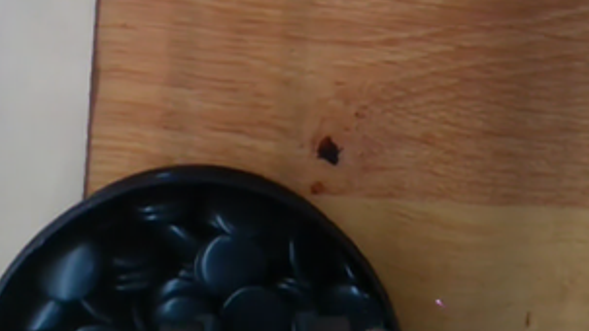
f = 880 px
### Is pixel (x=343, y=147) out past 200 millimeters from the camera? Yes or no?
yes

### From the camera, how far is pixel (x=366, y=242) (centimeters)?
about 32 centimeters

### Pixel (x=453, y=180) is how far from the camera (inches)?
about 13 inches

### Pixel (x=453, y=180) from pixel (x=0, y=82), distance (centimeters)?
about 16 centimeters

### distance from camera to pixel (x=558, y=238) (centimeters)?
about 33 centimeters

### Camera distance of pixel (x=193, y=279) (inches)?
about 11 inches

